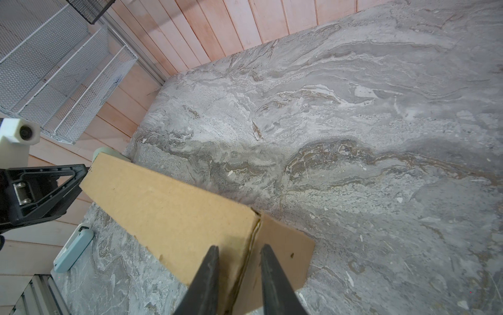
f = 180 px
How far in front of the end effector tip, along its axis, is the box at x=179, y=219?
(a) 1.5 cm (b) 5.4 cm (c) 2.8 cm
(c) 2.8 cm
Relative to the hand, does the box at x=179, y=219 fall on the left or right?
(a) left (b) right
(a) left
